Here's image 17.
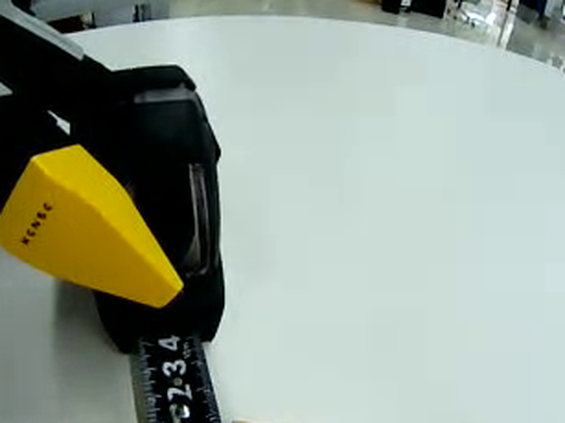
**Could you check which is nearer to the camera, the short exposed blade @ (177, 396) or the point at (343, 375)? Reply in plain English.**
The nearer to the camera, of the short exposed blade @ (177, 396) and the point at (343, 375), is the short exposed blade @ (177, 396).

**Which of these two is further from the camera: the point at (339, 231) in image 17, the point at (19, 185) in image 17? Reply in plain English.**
Of the point at (339, 231) in image 17 and the point at (19, 185) in image 17, the one farther from the camera is the point at (339, 231) in image 17.

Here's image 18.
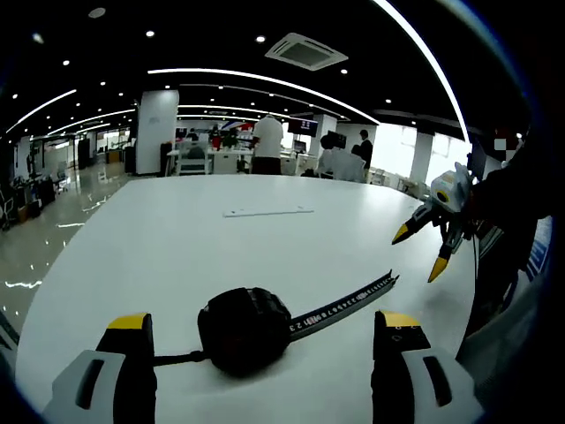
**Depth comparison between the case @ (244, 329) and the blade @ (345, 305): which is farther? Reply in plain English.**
Of the pair the case @ (244, 329) and the blade @ (345, 305), the one farther out is the blade.

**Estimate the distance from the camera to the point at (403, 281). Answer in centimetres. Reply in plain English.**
The estimated depth of the point at (403, 281) from the camera is 31.3 centimetres.

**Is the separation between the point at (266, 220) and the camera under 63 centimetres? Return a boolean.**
true

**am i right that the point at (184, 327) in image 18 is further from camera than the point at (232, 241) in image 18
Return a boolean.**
false

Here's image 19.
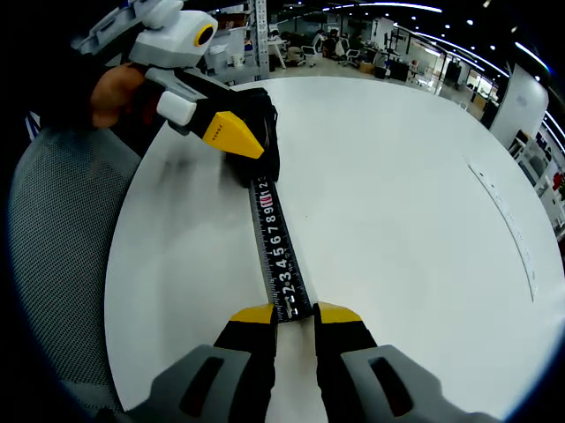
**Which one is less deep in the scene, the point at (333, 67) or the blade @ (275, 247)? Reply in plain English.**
The nearer to the camera, of the point at (333, 67) and the blade @ (275, 247), is the blade @ (275, 247).

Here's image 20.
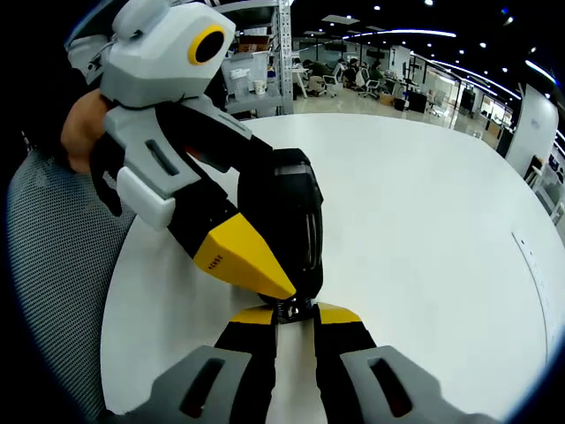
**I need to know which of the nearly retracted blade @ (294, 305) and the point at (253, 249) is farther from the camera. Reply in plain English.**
Checking the nearly retracted blade @ (294, 305) against the point at (253, 249), the farther from the camera turns out to be the nearly retracted blade @ (294, 305).

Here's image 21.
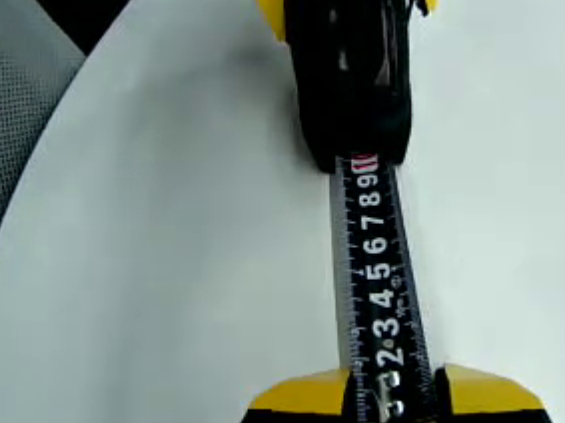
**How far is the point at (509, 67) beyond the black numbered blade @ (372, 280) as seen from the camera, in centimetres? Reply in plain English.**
Behind the black numbered blade @ (372, 280), at a greater camera distance, sits the point at (509, 67), by 6.1 centimetres.

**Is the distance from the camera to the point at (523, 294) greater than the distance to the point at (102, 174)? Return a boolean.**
false

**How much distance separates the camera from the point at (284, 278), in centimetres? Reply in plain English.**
The depth of the point at (284, 278) is 15.6 centimetres.

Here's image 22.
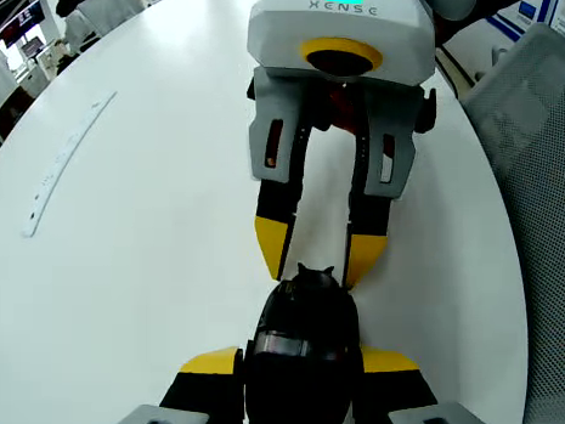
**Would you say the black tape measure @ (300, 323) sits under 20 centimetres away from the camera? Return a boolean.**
true

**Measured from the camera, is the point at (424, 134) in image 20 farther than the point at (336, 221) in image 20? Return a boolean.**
true

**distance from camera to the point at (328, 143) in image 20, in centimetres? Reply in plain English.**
The depth of the point at (328, 143) in image 20 is 29.5 centimetres.

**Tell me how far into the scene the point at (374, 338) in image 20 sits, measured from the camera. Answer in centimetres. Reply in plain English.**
The camera is separated from the point at (374, 338) in image 20 by 10.2 centimetres.

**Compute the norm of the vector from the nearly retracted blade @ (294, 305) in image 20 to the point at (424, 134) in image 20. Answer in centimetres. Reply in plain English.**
The estimated distance from the point at (424, 134) in image 20 to the nearly retracted blade @ (294, 305) in image 20 is 51.7 centimetres.

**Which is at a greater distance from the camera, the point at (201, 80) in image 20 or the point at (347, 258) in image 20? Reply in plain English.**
When the point at (201, 80) in image 20 and the point at (347, 258) in image 20 are compared by camera distance, the farther is the point at (347, 258) in image 20.

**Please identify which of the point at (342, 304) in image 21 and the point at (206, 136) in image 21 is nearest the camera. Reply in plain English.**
For the point at (342, 304) in image 21 versus the point at (206, 136) in image 21, closer to the camera is the point at (342, 304) in image 21.

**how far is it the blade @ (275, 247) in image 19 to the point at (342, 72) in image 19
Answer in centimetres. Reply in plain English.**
The actual distance between the blade @ (275, 247) in image 19 and the point at (342, 72) in image 19 is close to 429.4 centimetres.

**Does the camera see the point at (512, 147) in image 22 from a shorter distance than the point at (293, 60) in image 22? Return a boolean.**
false

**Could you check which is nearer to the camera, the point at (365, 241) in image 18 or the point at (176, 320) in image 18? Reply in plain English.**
The nearer to the camera, of the point at (365, 241) in image 18 and the point at (176, 320) in image 18, is the point at (176, 320) in image 18.

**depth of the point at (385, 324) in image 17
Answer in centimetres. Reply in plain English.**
The camera sees the point at (385, 324) in image 17 at a depth of 16.2 centimetres.

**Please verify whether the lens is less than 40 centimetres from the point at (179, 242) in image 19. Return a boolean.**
true

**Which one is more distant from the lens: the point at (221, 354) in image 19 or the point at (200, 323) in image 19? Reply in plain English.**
Given the point at (221, 354) in image 19 and the point at (200, 323) in image 19, the farther one from the lens is the point at (200, 323) in image 19.

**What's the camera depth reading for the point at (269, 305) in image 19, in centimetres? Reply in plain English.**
From the look of it, the point at (269, 305) in image 19 is 10.2 centimetres from the camera.

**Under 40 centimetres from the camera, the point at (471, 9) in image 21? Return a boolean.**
true

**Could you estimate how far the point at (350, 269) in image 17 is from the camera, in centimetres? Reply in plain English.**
The point at (350, 269) in image 17 appears at a camera distance of 18.0 centimetres.

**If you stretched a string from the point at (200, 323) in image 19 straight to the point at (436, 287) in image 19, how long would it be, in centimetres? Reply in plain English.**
Going straight from the point at (200, 323) in image 19 to the point at (436, 287) in image 19 covers 20.3 centimetres.

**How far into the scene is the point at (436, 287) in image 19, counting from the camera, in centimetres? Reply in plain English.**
The point at (436, 287) in image 19 sits 12.2 centimetres from the camera.

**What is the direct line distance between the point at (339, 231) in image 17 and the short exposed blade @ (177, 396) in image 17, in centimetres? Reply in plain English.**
The point at (339, 231) in image 17 and the short exposed blade @ (177, 396) in image 17 are 11.7 centimetres apart.

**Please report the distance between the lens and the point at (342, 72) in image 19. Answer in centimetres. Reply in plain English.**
The point at (342, 72) in image 19 is at a depth of 293.7 centimetres.

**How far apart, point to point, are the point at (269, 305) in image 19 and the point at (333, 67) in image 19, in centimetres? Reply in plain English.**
The distance from the point at (269, 305) in image 19 to the point at (333, 67) in image 19 is 457.9 centimetres.

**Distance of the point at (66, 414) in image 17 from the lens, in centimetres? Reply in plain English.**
The depth of the point at (66, 414) in image 17 is 10.8 centimetres.

